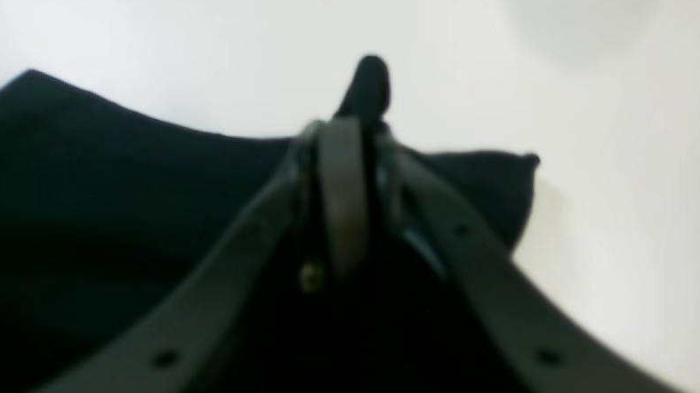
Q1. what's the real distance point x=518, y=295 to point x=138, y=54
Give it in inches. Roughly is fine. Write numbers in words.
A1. Eight inches.

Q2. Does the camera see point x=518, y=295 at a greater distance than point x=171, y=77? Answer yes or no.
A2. No.

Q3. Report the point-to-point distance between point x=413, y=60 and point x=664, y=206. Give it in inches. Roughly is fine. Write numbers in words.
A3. Five inches.

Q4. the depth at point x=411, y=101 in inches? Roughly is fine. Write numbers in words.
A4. Nine inches.

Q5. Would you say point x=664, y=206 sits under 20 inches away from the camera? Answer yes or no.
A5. Yes.

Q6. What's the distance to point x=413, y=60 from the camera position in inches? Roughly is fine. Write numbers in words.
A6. Nine inches.

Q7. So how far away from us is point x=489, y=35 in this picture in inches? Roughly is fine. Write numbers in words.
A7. Nine inches.

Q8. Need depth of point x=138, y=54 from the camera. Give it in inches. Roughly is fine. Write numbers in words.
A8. Nine inches.

